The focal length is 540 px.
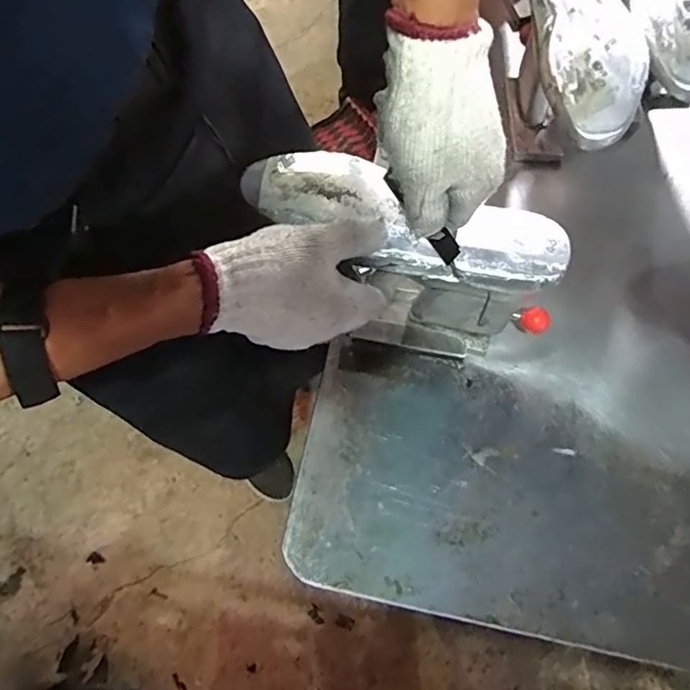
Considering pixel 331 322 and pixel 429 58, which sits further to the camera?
pixel 331 322

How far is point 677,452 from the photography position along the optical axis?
1.728 ft

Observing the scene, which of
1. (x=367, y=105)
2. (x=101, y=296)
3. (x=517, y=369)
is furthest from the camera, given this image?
(x=367, y=105)

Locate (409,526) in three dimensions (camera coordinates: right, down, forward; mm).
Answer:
(60, 170, 515)

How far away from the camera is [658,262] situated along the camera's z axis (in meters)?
0.603

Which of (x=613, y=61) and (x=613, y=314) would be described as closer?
(x=613, y=61)

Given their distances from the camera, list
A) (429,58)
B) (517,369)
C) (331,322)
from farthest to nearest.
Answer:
(517,369), (331,322), (429,58)

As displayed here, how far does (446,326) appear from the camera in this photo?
0.564m

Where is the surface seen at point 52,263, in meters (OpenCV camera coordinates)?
(-0.175, -0.049, 0.329)

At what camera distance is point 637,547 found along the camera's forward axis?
0.501 meters

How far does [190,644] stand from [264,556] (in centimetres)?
22.0

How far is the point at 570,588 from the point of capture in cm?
49.1

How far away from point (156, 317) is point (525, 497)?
0.374 metres

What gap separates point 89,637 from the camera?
1.091 metres

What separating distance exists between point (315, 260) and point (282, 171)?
120mm

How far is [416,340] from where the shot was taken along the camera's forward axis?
55.9 cm

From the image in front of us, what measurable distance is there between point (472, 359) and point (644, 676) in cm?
96.3

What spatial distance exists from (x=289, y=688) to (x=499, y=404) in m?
0.866

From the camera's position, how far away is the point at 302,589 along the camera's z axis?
118.4 cm

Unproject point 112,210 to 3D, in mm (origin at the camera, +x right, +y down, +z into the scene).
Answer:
(-152, -89, 357)

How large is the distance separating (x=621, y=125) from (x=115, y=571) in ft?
4.079

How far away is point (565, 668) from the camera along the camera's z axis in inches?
43.35

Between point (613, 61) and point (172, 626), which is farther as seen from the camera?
point (172, 626)
